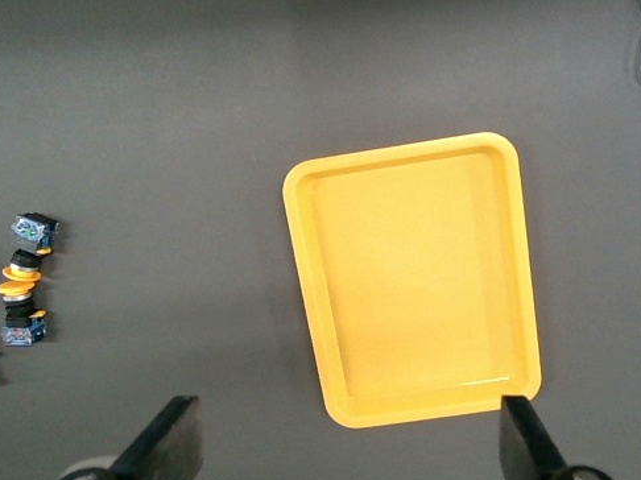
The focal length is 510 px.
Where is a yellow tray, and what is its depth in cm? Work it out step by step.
Location: (410, 232)
Edge pixels: (395, 146), (438, 416)
Apparent size = sqrt((438 - 395)^2 + (416 - 146)^2) = 273 px
Physical size ≈ 33.5 cm
Depth = focal length * physical size / apparent size = 510 * 33.5 / 273 = 62.6 cm
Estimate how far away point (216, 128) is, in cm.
59.9
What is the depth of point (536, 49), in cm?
56.9
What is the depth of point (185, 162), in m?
0.61
